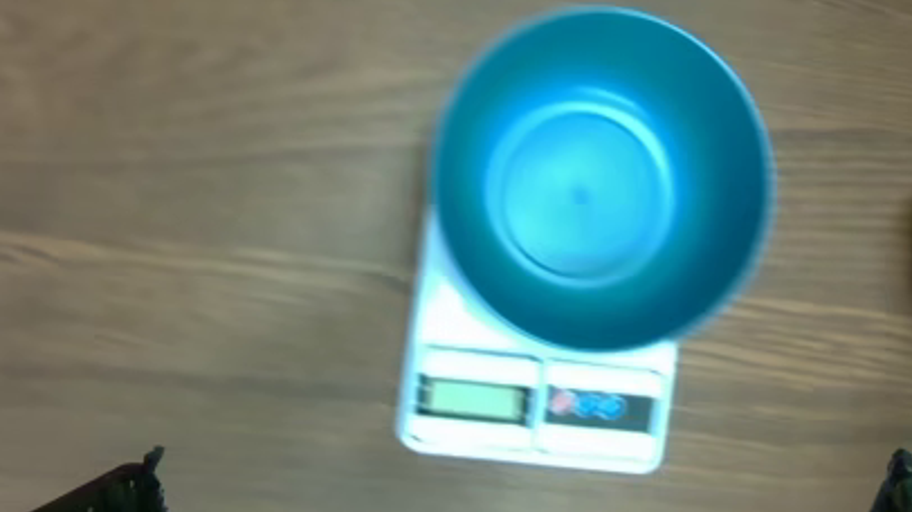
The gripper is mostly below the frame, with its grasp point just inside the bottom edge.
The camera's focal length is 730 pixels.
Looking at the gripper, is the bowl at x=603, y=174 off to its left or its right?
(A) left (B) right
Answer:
B
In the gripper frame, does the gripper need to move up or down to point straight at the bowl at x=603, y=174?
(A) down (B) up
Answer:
A
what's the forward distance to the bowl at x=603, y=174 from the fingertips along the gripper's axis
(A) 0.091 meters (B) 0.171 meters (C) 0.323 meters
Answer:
C
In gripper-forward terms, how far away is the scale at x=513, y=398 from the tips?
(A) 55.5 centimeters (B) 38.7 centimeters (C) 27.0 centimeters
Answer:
C
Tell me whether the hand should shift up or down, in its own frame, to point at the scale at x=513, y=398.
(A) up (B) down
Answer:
B
